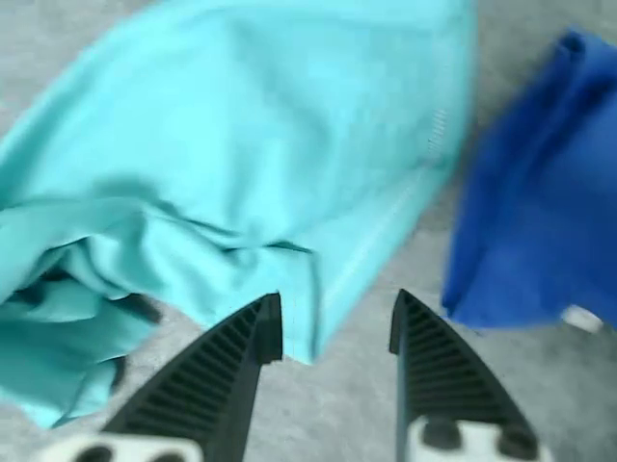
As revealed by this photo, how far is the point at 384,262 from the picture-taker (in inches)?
8.60

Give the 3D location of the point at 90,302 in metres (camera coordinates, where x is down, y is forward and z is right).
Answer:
(0.039, 0.227, -0.109)

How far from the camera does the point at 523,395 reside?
203 mm

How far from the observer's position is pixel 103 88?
0.640ft

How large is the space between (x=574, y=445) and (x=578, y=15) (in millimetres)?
192

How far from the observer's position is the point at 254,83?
186mm

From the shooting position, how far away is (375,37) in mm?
184

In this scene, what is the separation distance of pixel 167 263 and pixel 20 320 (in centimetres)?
8.4

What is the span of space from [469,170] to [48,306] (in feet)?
0.709

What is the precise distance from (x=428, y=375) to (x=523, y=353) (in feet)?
0.429

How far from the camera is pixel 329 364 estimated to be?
0.784 ft

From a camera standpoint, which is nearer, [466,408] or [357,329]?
[466,408]

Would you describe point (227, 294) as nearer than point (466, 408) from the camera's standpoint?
No

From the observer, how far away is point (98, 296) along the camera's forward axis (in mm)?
230

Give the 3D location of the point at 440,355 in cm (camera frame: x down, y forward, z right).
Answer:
(2.9, 9.8, 3.1)

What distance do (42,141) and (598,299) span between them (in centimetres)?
25.5

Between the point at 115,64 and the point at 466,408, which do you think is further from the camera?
the point at 115,64

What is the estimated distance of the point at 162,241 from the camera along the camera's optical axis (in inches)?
8.31

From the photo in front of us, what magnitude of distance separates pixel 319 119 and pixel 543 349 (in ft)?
0.466

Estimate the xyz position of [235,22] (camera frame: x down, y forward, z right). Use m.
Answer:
(-0.084, 0.181, -0.027)

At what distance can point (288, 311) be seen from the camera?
0.733ft
